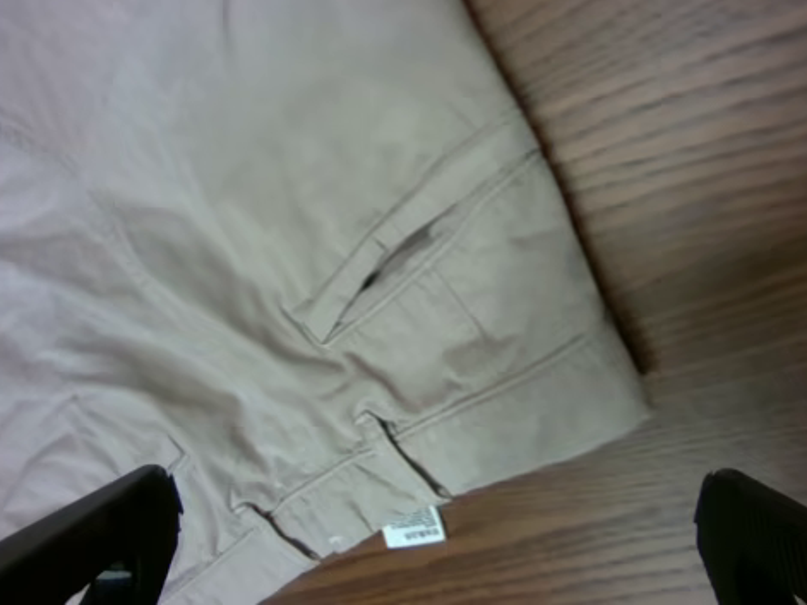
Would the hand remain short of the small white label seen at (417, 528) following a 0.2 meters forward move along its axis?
no
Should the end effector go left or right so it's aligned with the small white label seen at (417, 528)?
left
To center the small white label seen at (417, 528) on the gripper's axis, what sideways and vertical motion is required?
left 0.010 meters; down 0.145 meters
